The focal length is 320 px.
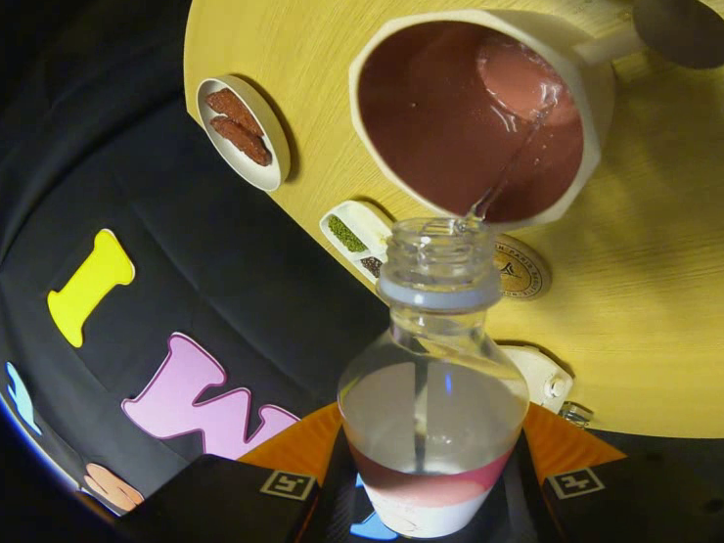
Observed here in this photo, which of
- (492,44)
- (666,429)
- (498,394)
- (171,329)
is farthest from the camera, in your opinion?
(171,329)

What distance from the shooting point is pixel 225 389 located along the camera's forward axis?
1.883ft

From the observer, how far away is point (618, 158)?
0.12 meters

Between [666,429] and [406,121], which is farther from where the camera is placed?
[666,429]

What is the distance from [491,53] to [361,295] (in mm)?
583

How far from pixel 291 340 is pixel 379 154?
1.872 feet

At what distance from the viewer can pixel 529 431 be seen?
0.292 feet

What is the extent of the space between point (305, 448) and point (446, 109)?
0.556 feet

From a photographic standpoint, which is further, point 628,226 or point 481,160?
point 628,226

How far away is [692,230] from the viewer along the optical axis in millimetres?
114

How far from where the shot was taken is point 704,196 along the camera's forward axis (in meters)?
0.09

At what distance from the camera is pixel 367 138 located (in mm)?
110

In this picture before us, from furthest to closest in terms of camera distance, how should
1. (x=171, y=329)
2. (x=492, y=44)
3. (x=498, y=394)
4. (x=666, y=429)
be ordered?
(x=171, y=329) > (x=666, y=429) > (x=492, y=44) > (x=498, y=394)

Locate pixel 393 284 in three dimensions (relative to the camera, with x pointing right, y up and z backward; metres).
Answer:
(0.008, -0.004, -0.081)

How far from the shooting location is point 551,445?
77mm

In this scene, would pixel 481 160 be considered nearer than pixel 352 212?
Yes

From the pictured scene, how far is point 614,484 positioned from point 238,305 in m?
0.65

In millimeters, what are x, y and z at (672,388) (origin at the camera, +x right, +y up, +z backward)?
(372, -177, -230)

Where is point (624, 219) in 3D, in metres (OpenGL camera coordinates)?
(0.165, 0.039, -0.152)

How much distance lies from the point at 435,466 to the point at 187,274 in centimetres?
66.4

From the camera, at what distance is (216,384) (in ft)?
1.88

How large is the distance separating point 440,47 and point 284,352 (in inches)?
24.41

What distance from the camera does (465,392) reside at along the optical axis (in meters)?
0.08
